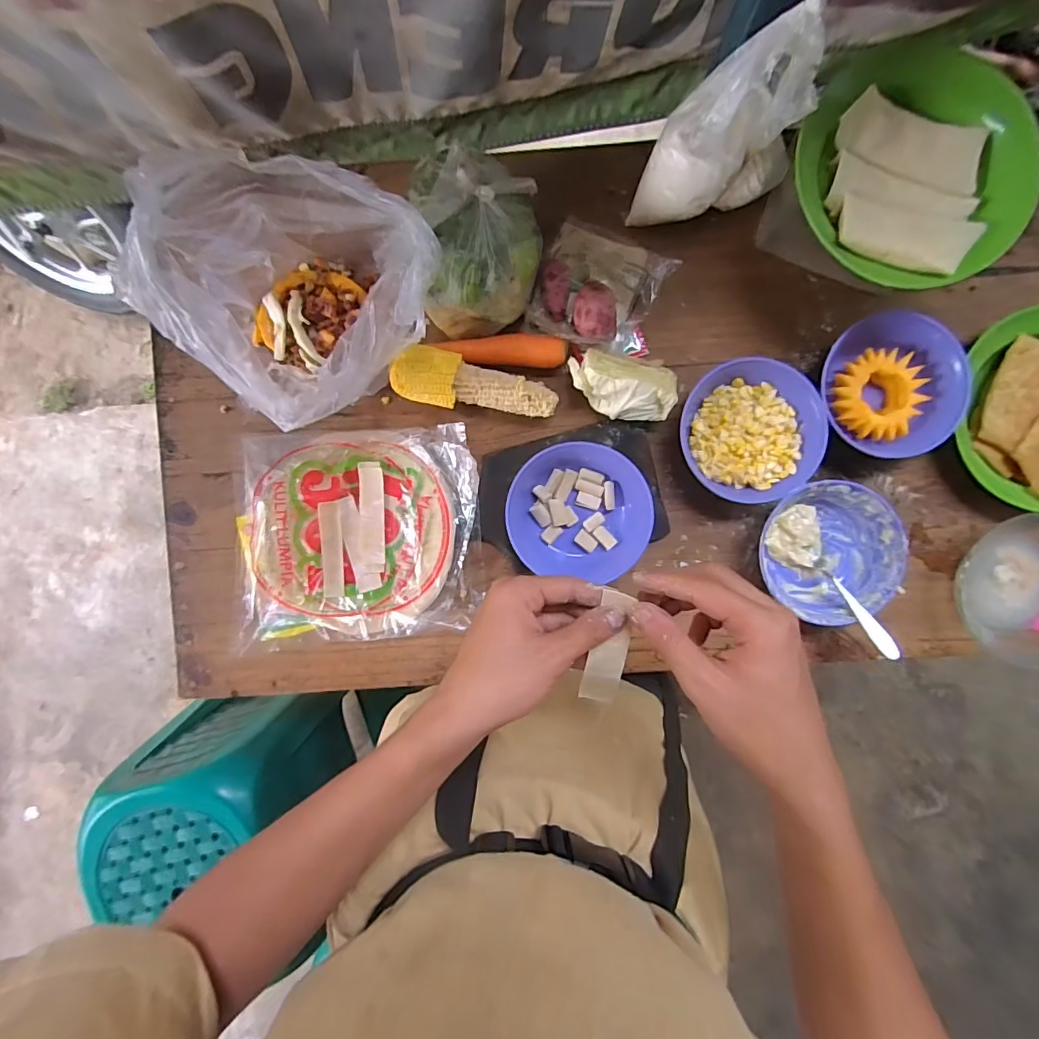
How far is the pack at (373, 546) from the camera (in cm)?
56.0
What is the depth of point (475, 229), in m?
0.458
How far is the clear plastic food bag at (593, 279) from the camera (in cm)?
55.1
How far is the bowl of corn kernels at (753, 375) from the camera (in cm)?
55.2
